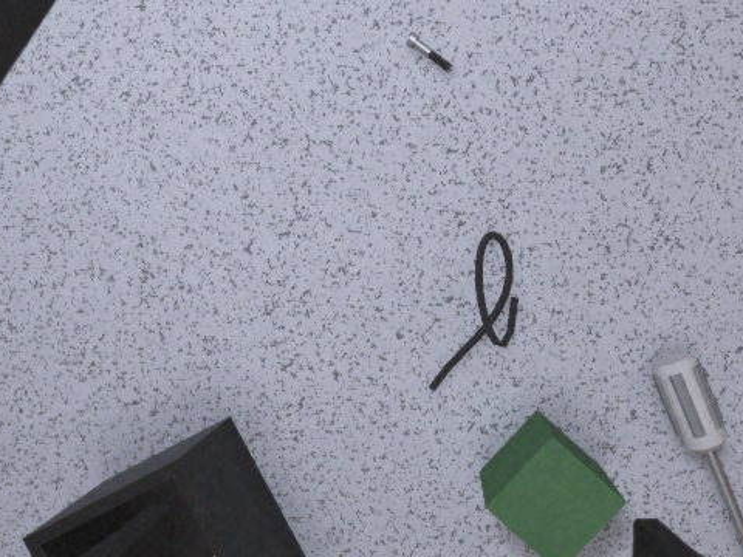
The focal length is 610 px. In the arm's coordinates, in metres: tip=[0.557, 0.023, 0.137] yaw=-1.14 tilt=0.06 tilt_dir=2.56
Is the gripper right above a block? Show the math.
Block: at (548, 489)
Going straight down, the gripper lands at: (427, 356)
Gap right in the image ≈ 0.062 m
Gap up in the image ≈ -0.055 m
Image right, in the arm's axes = (cos(yaw), sin(yaw)) = (cos(-1.14), sin(-1.14)) = (0.418, -0.909)
Image up, in the arm's axes = (-sin(yaw), cos(yaw)) = (0.909, 0.418)
Move = gap right × image right + gap up × image up = 0.062 × (0.418, -0.909) + (-0.055) × (0.909, 0.418) = (-0.024, -0.079) m
Target = tip + move = (0.557, 0.023) + (-0.024, -0.079) = (0.533, -0.056) m
Length of the move = √((-0.024)² + (-0.079)²) = 0.083 m
Lined up (within 0.02 m)? 0.083 ≥ 0.02, so no
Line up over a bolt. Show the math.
Bolt: at (427, 51)
Going straight down, the gripper lands at: (427, 356)
Gap right in the image ≈ -0.003 m
Gap up in the image ≈ 0.166 m
Image right, in the arm's axes = (cos(yaw), sin(yaw)) = (cos(-1.14), sin(-1.14)) = (0.418, -0.909)
Image up, in the arm's axes = (-sin(yaw), cos(yaw)) = (0.909, 0.418)
Move = gap right × image right + gap up × image up = -0.003 × (0.418, -0.909) + 0.166 × (0.909, 0.418) = (0.150, 0.072) m
Target = tip + move = (0.557, 0.023) + (0.150, 0.072) = (0.707, 0.095) m
Length of the move = √(0.150² + 0.072²) = 0.166 m
Already lined up (within 0.02 m)? 0.166 ≥ 0.02, so no
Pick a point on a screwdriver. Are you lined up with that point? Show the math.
Screwdriver: at (698, 424)
Going straight down, the gripper lands at: (427, 356)
Gap right in the image ≈ 0.141 m
Gap up in the image ≈ -0.026 m
Image right, in the arm's axes = (cos(yaw), sin(yaw)) = (cos(-1.14), sin(-1.14)) = (0.418, -0.909)
Image up, in the arm's axes = (-sin(yaw), cos(yaw)) = (0.909, 0.418)
Move = gap right × image right + gap up × image up = 0.141 × (0.418, -0.909) + (-0.026) × (0.909, 0.418) = (0.035, -0.139) m
Target = tip + move = (0.557, 0.023) + (0.035, -0.139) = (0.592, -0.116) m
Length of the move = √(0.035² + (-0.139)²) = 0.143 m
Lined up (within 0.02 m)? 0.143 ≥ 0.02, so no
